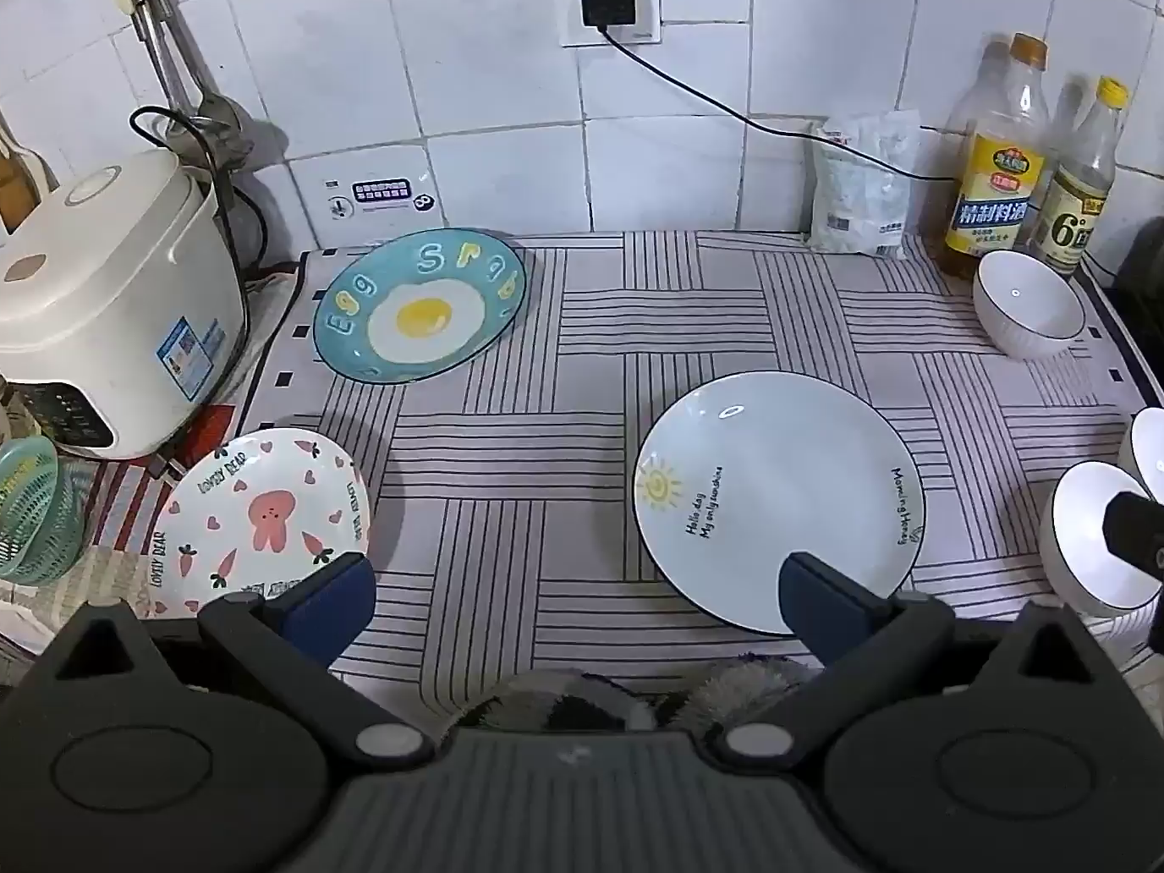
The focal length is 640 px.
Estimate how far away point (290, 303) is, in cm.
60.0
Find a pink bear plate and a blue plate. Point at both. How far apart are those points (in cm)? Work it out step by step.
Pink bear plate: pixel (273, 504), depth ≈ 45.7 cm
Blue plate: pixel (424, 302), depth ≈ 58.0 cm
Difference across the image ≈ 20.1 cm
Depth difference = 58.0 − 45.7 = 12.3 cm
Straight-line distance = √(difference across the image² + depth difference²) = √(20.1² + 12.3²) = 23.6 cm
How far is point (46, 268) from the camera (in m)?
0.363
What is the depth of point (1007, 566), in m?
0.366
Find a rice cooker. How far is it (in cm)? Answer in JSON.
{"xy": [108, 306], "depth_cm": 38.7}
